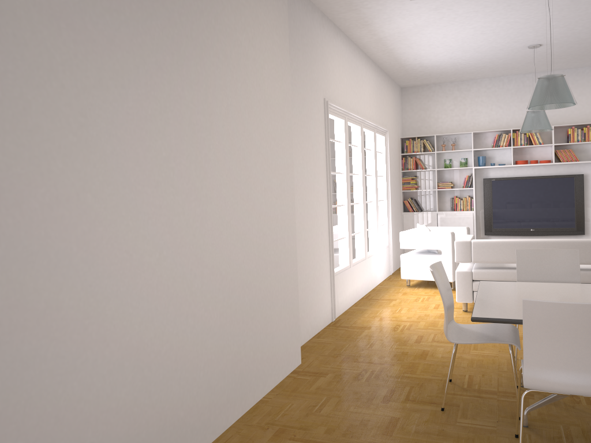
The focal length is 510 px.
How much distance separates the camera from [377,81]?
827cm

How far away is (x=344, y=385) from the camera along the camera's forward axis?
390 centimetres

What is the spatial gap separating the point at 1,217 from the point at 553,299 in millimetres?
3167

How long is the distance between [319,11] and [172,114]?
3.46 metres

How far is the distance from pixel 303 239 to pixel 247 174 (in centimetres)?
162

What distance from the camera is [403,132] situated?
10.3m

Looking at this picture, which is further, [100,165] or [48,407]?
[100,165]

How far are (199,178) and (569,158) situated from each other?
26.2 ft

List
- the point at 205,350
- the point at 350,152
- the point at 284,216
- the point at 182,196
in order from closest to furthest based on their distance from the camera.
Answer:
1. the point at 182,196
2. the point at 205,350
3. the point at 284,216
4. the point at 350,152

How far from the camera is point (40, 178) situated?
1.97m

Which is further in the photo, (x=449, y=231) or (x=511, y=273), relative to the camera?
(x=449, y=231)

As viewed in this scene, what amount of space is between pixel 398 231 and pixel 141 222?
24.9ft

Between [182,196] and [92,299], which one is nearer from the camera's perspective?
[92,299]

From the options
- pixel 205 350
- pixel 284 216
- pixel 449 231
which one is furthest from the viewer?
pixel 449 231

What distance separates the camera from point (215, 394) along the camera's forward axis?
3.12 metres

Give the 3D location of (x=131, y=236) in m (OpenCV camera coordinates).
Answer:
(-0.78, 0.12, 2.45)

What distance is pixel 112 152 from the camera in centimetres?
234

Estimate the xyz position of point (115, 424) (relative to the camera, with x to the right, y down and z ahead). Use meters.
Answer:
(-0.82, 0.97, 2.32)

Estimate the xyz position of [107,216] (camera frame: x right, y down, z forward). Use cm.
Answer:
(-85, 3, 230)

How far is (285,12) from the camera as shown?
4280mm

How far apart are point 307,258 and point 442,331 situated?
1581 millimetres

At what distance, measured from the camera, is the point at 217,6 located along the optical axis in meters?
3.25

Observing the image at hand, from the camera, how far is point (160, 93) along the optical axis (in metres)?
2.68
